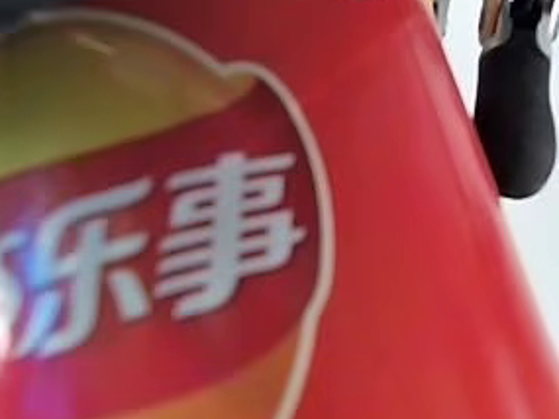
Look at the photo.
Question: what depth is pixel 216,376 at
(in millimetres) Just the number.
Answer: 58

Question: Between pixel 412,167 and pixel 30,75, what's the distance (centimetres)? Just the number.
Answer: 4.0

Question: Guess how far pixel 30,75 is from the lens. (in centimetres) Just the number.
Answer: 6.4

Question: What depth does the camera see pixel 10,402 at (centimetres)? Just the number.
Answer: 6.1

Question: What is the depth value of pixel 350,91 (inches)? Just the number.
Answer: 2.5

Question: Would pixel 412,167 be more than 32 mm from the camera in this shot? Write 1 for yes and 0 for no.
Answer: 1

